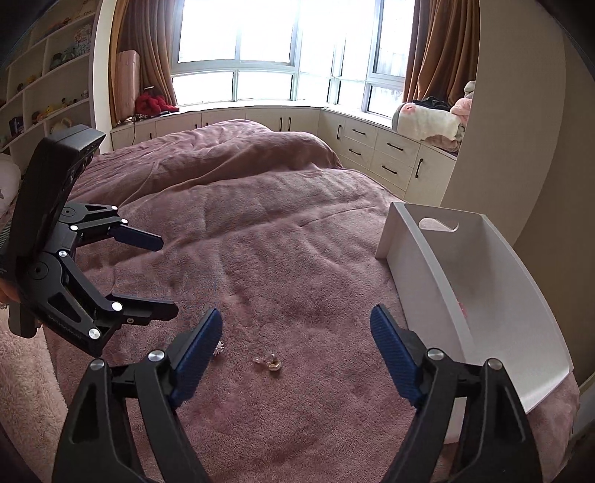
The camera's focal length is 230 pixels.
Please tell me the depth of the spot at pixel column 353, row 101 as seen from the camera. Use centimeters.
218.0 centimeters
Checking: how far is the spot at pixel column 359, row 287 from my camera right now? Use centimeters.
29.0 centimeters
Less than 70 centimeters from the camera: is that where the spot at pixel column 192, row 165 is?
Yep
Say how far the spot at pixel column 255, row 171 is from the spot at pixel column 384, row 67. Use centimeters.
215.4 centimeters
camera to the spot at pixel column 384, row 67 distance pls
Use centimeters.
160.6 centimeters
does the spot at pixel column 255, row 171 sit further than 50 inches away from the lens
Nope
